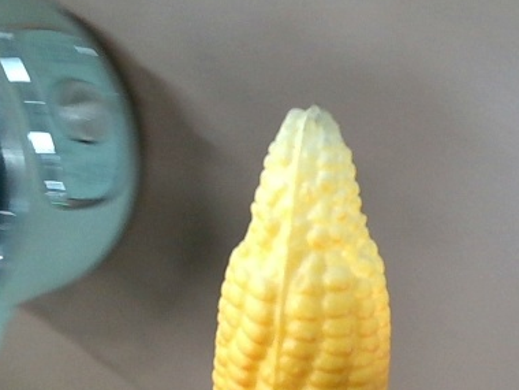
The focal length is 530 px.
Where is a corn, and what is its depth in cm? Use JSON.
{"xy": [303, 312], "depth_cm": 11.1}
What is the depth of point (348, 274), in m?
0.11
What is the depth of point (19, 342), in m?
0.50
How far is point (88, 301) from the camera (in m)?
0.47
